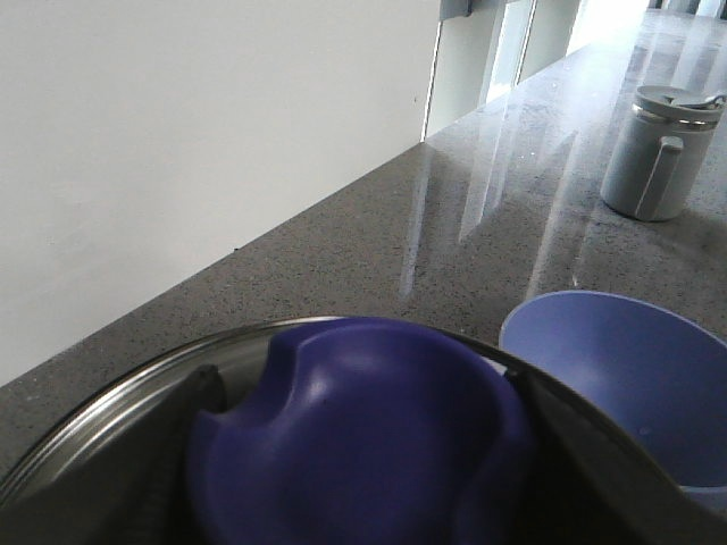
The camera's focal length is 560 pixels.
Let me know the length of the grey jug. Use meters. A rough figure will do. ~0.14 m
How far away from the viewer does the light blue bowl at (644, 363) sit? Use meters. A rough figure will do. ~0.38 m
